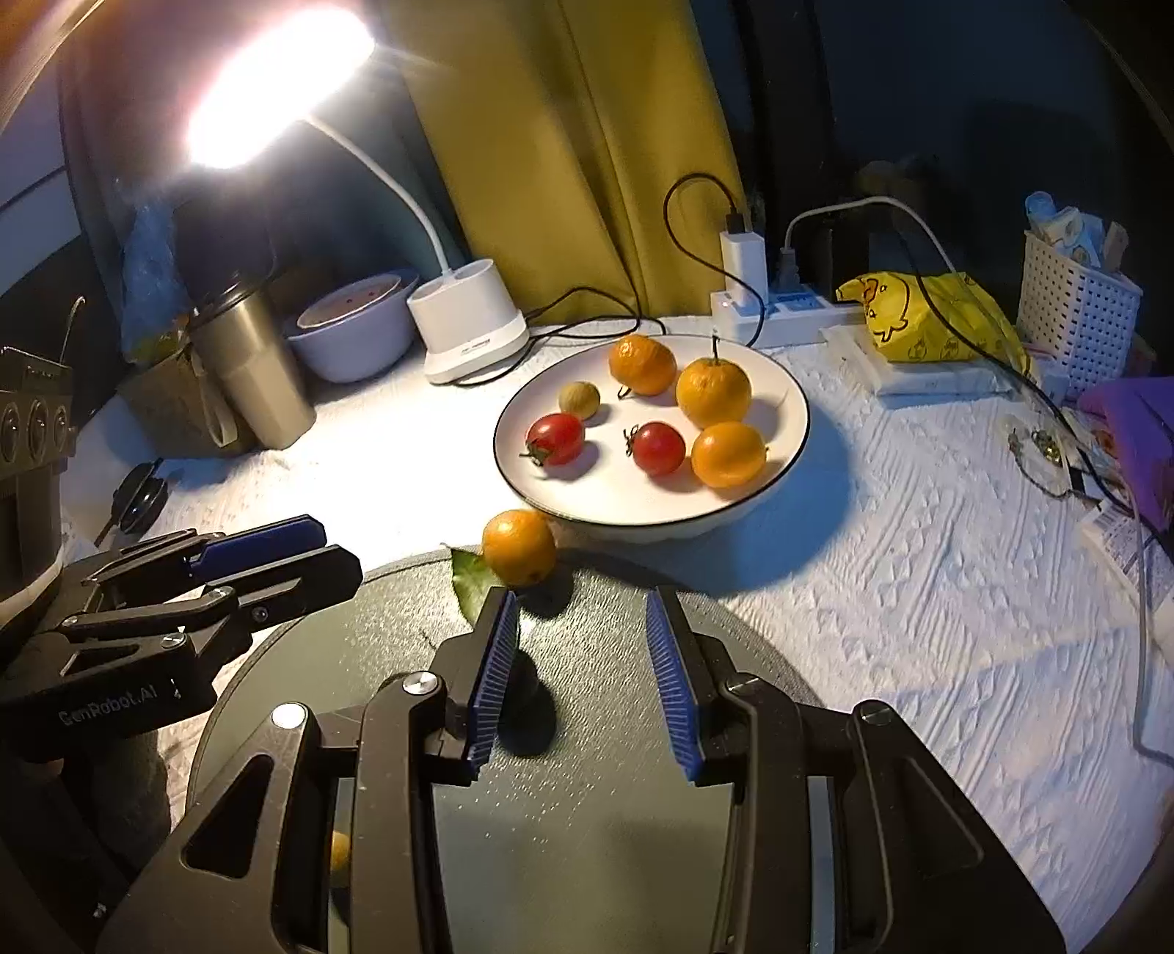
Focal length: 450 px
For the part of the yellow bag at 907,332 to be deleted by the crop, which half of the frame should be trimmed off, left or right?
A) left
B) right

B)

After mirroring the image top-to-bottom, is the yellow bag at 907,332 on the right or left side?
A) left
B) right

B)

